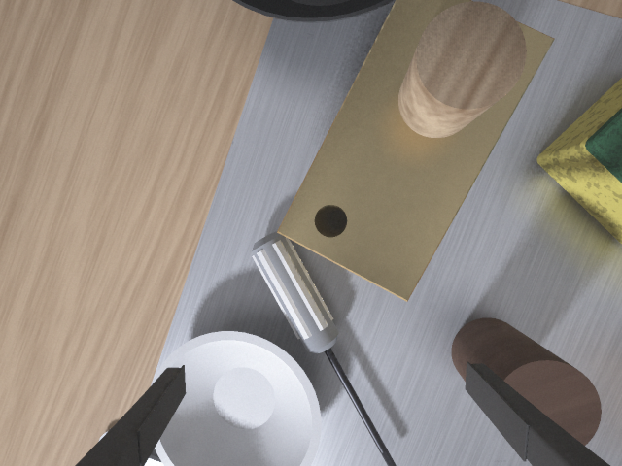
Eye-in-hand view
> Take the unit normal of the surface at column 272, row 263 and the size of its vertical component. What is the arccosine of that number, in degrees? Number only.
7
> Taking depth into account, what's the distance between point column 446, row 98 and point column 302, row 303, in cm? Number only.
11
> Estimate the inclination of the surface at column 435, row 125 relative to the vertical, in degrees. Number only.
0
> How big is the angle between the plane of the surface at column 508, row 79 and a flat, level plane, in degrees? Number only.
0
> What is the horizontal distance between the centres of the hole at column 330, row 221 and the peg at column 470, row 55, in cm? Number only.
5
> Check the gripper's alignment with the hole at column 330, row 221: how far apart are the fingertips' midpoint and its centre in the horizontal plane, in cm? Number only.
5
